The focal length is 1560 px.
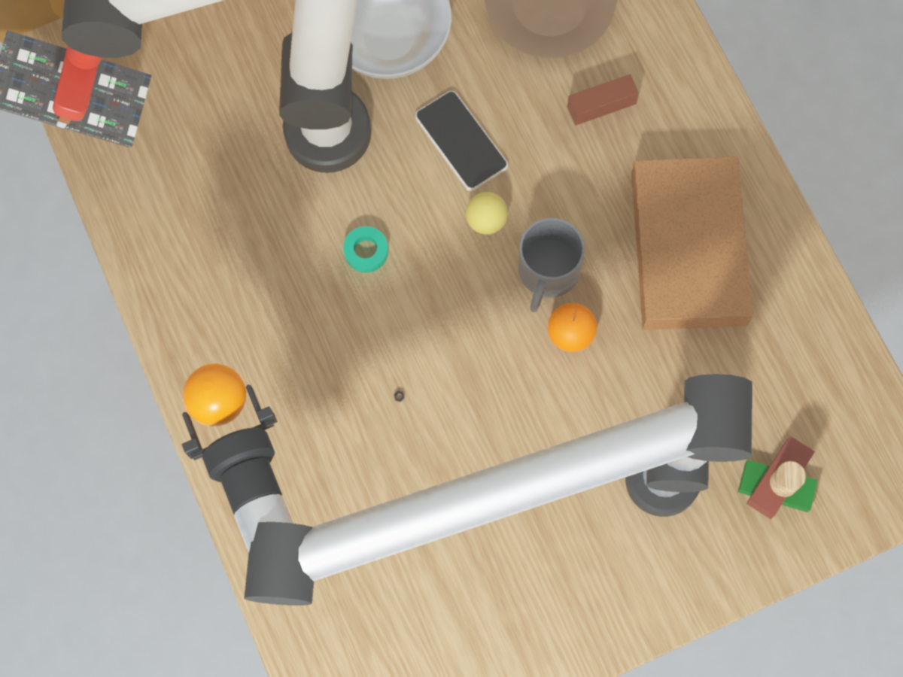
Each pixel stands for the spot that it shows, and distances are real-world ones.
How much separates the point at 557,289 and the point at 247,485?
56.7 cm

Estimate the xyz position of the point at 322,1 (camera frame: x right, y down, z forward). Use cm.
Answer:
(-14.3, -37.4, 172.9)

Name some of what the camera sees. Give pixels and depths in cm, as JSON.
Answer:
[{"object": "mug", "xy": [550, 259], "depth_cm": 209.9}, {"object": "cylinder", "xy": [787, 478], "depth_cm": 191.8}]

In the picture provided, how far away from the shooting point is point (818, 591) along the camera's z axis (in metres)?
2.914

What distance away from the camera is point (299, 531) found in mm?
1658

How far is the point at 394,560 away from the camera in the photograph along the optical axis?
1.993m

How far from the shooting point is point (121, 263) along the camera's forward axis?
6.929 ft

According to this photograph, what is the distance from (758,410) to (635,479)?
0.198m

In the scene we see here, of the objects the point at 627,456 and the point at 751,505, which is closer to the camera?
the point at 627,456

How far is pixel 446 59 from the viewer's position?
2189mm

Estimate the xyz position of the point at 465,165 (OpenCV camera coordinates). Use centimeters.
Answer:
(1.9, -23.8, 213.5)

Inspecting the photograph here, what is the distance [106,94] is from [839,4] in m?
1.798

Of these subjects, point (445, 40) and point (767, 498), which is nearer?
point (767, 498)

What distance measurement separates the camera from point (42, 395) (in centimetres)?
304.5

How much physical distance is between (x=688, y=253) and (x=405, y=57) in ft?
1.602

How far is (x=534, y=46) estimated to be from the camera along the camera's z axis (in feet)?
7.148

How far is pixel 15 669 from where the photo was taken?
289.8 centimetres

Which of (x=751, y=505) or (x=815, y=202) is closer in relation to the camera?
(x=751, y=505)
